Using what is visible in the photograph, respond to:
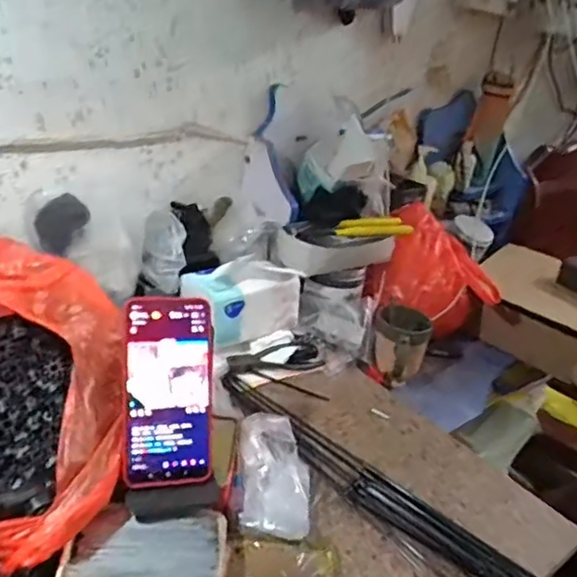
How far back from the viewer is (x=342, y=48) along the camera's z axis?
1.00 metres

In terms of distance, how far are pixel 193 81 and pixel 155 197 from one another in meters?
0.18

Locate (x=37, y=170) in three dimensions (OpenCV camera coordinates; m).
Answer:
(-0.326, -0.153, 0.762)

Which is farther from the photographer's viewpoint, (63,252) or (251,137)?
(251,137)

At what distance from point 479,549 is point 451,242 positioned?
0.55 meters

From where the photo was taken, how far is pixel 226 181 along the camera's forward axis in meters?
0.98

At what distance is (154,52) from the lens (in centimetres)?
79.4

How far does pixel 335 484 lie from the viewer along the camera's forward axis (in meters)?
0.63

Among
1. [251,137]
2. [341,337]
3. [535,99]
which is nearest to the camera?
[341,337]

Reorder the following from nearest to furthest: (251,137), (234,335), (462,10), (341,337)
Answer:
1. (234,335)
2. (341,337)
3. (251,137)
4. (462,10)

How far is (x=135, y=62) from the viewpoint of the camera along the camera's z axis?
781 mm

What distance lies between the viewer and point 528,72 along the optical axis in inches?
51.84

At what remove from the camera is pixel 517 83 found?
1.38 m

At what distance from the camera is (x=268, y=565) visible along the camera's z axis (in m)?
0.53

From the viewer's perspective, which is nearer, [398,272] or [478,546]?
[478,546]

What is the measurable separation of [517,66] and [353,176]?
58.1cm

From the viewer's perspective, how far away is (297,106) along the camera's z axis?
101.2 centimetres

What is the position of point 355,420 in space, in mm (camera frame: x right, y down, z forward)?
(86, 168, 747)

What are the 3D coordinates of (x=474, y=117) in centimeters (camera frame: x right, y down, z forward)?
(39.9, -36.8, 125.9)

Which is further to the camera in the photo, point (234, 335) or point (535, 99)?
point (535, 99)

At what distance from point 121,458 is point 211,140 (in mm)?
562

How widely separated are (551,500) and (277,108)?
3.929ft

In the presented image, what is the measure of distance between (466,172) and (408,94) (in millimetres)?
245
